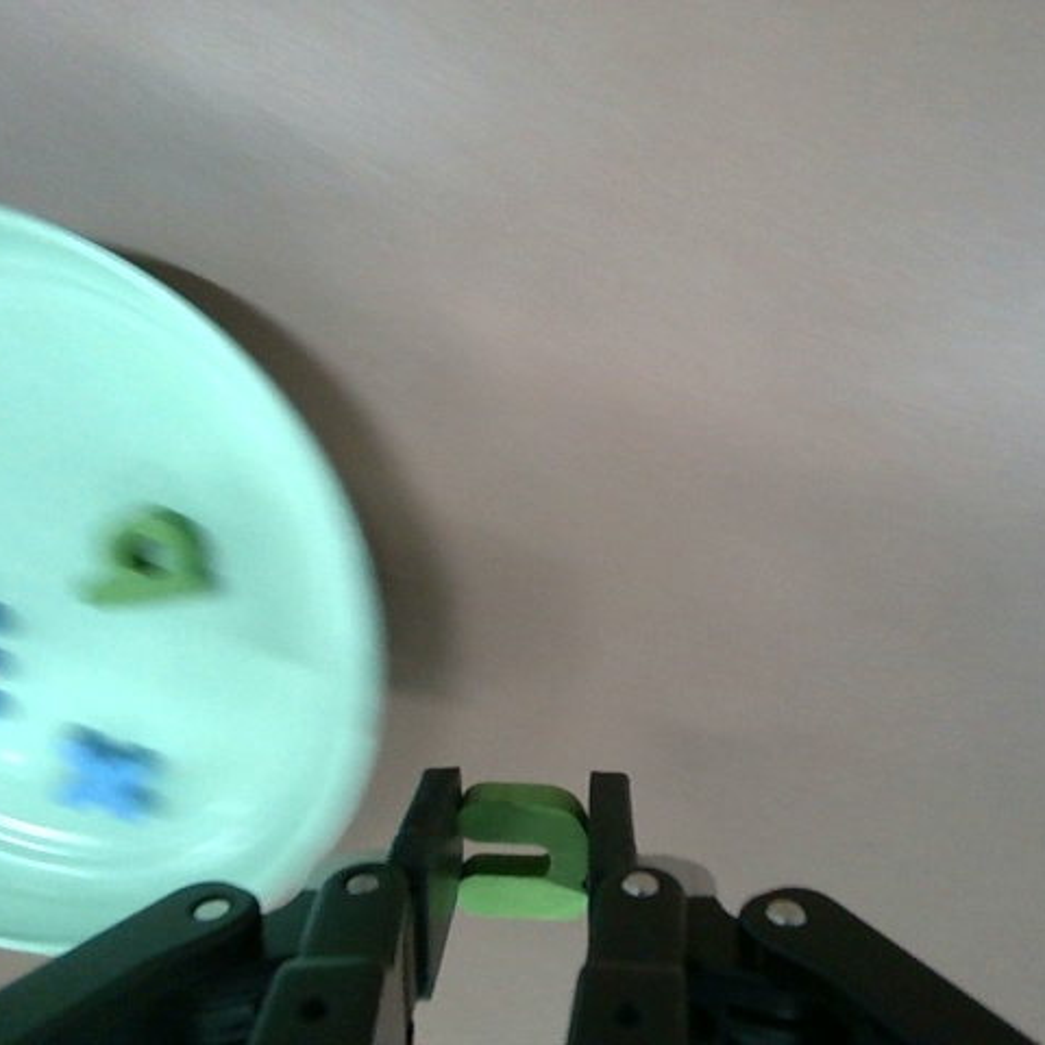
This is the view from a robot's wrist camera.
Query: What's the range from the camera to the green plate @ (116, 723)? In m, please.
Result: 0.24
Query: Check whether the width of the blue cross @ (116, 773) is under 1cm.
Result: No.
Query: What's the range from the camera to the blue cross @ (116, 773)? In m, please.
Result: 0.24
